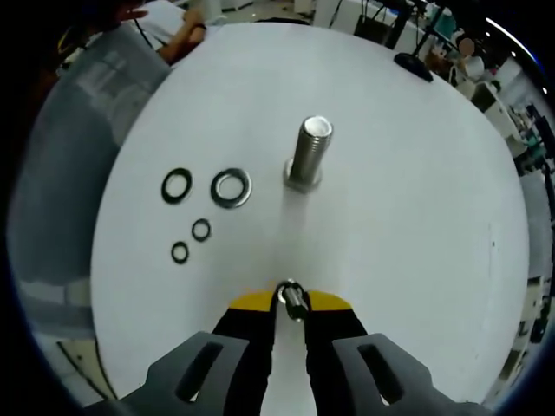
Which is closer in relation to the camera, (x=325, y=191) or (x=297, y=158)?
(x=297, y=158)

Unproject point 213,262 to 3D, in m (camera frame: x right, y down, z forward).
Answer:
(-0.055, 0.040, 0.134)

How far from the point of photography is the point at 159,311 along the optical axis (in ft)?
0.387

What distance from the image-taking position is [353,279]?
0.444ft

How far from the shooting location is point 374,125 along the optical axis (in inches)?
7.03

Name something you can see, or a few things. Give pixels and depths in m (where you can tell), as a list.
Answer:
- large washers [231,186]: 0.150 m
- small bolt [293,302]

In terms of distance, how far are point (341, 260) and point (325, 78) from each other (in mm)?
228

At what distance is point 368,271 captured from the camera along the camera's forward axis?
13.7cm

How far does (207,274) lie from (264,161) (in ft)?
0.351

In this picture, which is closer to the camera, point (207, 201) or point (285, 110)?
point (207, 201)

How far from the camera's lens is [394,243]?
0.144m

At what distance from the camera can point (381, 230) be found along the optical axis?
0.147 m

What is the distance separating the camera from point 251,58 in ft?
0.678

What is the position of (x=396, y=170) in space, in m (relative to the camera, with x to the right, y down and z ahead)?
(0.119, -0.043, 0.164)

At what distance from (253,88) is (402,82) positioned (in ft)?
0.886

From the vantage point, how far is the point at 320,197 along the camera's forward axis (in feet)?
0.498

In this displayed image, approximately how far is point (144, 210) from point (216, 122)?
0.116 meters
